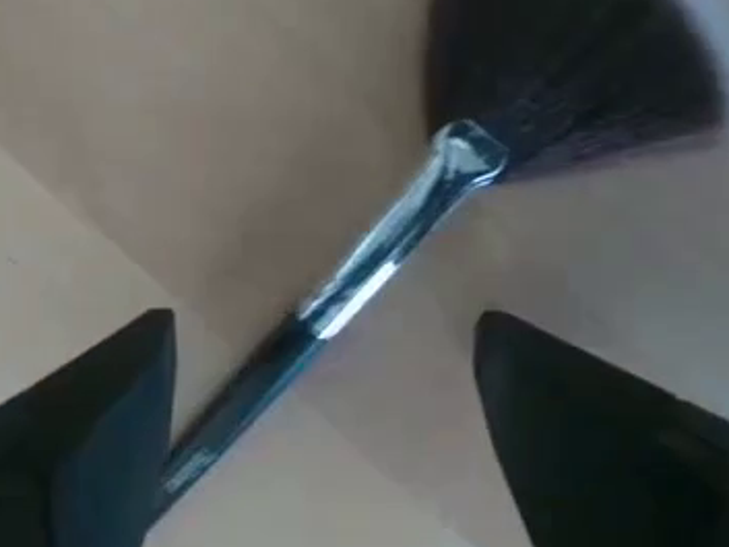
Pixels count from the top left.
Which would the camera see as farther away: the surface at [356, 490] or the surface at [614, 213]? -> the surface at [356, 490]
Depth to the fan brush at pixel [517, 137], please. -> 10.7 centimeters
For this image, determine the depth of the surface at [647, 217]. -> 11.1 centimeters
Which is closer to where the photo was taken from, the surface at [248, 320] or the surface at [506, 25]? -> the surface at [506, 25]
distance the fan brush at pixel [517, 137] and the surface at [725, 48] -> 3.0 centimeters
Estimate how far from the lens the surface at [725, 48] is. -> 10.1 centimeters
depth of the surface at [85, 186] -> 11.6 centimeters
